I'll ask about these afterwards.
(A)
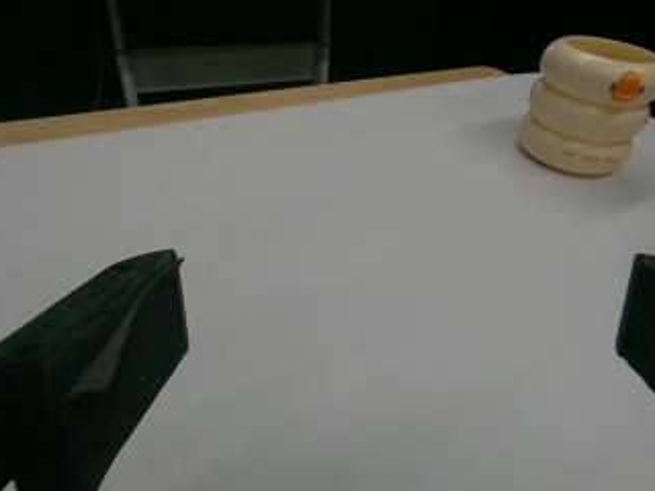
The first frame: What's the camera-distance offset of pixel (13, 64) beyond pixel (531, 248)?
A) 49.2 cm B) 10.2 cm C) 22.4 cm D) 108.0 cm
D
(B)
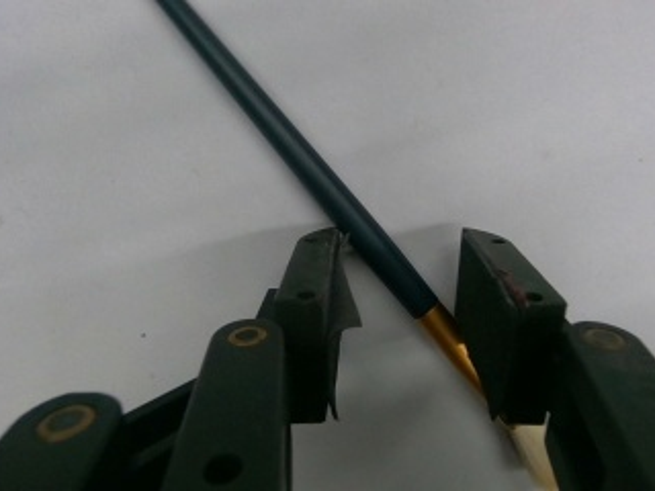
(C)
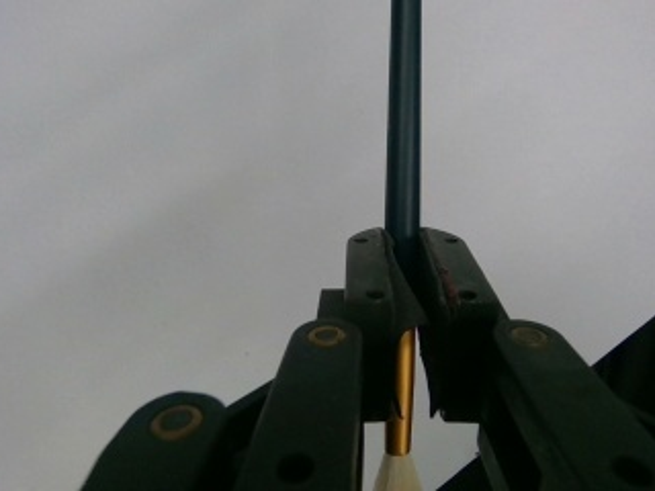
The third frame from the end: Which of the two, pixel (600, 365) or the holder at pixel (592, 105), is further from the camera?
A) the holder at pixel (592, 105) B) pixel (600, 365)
A
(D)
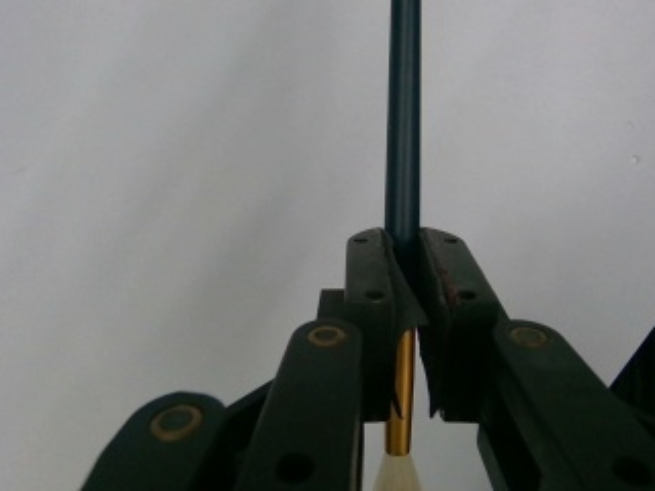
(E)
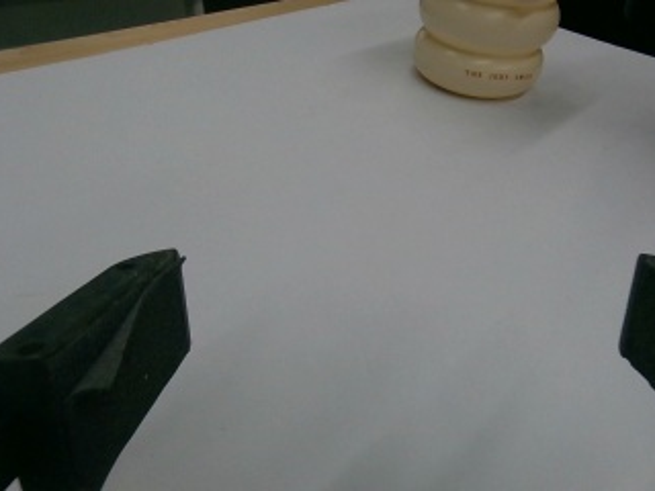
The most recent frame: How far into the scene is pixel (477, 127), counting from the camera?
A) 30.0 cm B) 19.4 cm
A
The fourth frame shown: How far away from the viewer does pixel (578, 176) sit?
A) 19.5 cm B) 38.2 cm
A
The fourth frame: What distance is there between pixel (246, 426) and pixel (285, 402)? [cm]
1.0 cm
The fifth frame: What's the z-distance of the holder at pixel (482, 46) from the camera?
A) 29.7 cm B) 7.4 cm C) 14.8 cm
A
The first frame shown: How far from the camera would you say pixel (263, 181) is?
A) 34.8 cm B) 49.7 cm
A
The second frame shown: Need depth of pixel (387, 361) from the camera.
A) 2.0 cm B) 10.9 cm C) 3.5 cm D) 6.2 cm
B
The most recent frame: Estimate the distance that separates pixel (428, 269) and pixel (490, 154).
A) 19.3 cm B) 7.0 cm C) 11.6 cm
C
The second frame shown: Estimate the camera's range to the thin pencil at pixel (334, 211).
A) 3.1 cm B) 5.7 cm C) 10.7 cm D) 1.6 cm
C
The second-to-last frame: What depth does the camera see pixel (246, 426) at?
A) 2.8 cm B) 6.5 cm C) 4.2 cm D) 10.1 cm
B
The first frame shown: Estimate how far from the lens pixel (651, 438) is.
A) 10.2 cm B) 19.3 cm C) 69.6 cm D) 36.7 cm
B
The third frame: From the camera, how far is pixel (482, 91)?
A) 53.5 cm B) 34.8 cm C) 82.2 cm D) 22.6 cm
D
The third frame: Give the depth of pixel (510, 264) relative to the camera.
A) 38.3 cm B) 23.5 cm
B
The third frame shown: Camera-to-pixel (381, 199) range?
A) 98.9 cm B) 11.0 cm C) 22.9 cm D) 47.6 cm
C
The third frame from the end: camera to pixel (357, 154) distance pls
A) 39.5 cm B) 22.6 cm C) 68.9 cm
B
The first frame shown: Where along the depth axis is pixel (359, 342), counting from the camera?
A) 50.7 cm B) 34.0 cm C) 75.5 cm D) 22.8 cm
D
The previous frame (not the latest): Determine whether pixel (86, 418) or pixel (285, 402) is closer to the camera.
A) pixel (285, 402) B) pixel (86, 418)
A
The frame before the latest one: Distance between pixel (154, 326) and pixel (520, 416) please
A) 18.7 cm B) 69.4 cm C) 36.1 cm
A
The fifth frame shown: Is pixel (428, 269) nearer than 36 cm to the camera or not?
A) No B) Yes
B
